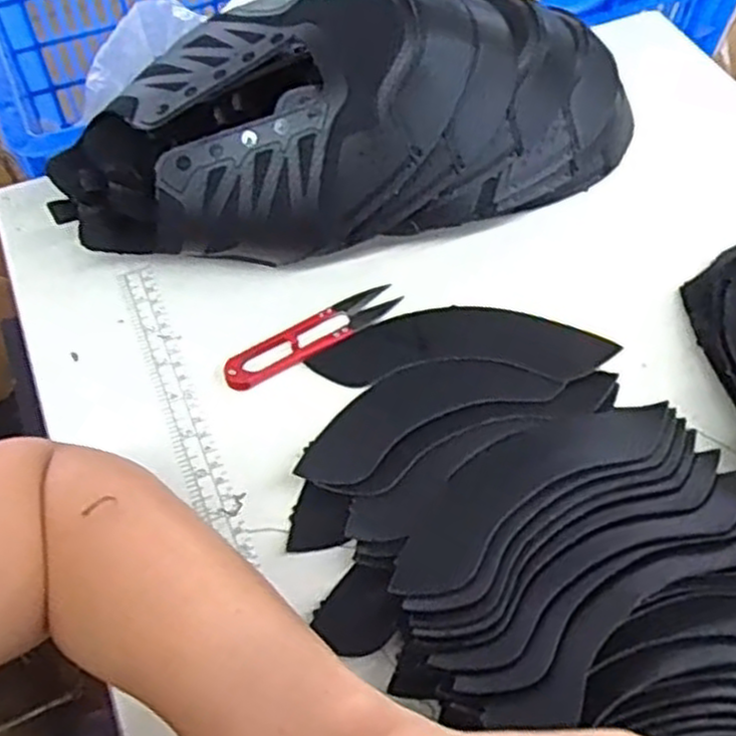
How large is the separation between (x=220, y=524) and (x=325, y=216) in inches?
7.10

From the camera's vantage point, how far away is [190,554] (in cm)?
28.0

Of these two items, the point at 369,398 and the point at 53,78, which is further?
the point at 53,78

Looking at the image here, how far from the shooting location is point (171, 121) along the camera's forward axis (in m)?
0.46

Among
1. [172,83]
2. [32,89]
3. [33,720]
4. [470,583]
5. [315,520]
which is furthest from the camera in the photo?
[32,89]

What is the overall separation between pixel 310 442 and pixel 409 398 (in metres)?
0.06

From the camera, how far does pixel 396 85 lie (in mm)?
433

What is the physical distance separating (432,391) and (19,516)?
0.23 metres

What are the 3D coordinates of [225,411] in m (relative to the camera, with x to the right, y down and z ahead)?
(-0.081, 0.024, 0.448)

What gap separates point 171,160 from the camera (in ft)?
1.45

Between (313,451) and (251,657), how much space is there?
0.629ft

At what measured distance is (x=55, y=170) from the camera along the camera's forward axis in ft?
1.61

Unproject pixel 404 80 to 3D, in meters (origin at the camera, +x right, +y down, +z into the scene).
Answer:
(0.020, -0.158, 0.433)

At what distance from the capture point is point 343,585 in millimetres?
399

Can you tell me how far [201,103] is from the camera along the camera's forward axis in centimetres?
46.1

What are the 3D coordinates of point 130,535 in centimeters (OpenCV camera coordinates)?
(-8.8, 6.2, 29.2)

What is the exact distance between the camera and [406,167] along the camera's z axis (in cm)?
45.0

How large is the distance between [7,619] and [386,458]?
0.20 metres

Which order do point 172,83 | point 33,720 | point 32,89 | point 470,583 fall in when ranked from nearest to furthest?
1. point 470,583
2. point 172,83
3. point 33,720
4. point 32,89

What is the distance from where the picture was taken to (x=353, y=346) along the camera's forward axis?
0.47m

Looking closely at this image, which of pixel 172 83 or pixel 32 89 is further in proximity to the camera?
pixel 32 89

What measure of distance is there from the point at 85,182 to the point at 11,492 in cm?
23.4

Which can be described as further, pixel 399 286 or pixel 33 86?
pixel 33 86
